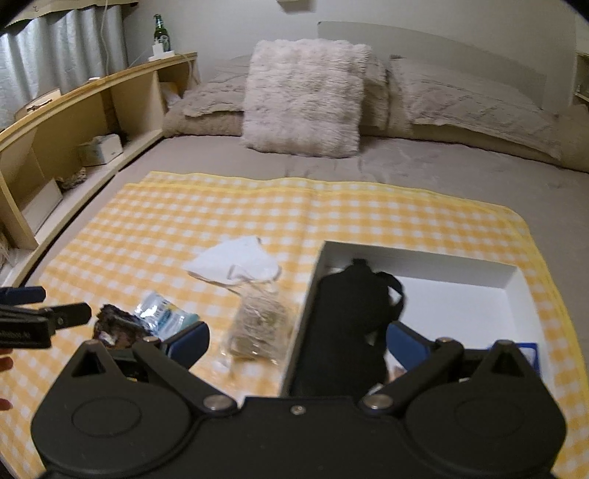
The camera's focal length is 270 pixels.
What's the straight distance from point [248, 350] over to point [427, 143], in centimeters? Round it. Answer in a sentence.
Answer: The distance from point [248, 350] to point [427, 143] is 84cm.
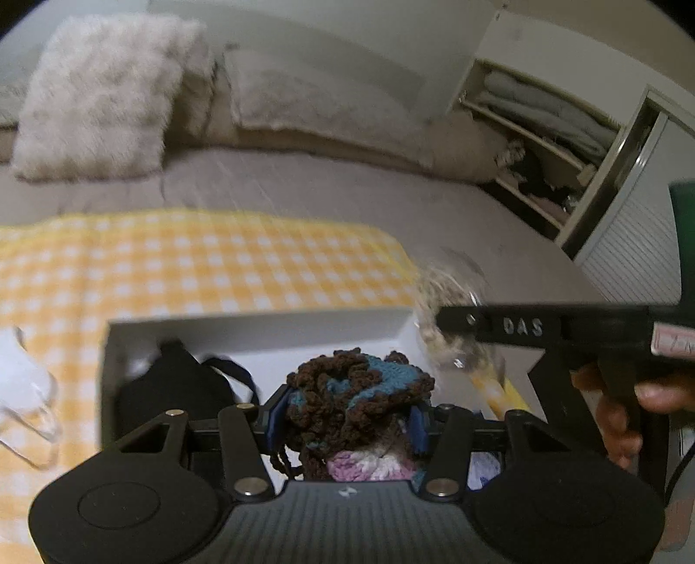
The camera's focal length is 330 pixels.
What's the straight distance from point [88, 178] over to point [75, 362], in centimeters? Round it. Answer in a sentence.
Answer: The distance from point [88, 178] to point [75, 362] is 41cm.
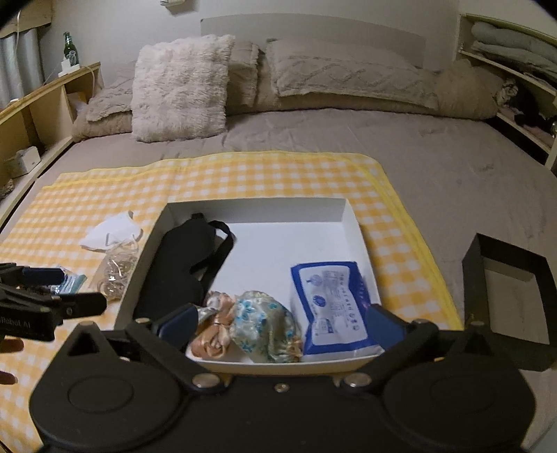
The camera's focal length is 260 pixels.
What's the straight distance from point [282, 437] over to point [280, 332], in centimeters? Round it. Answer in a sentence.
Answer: The distance from point [282, 437] to point [280, 332] is 22cm.
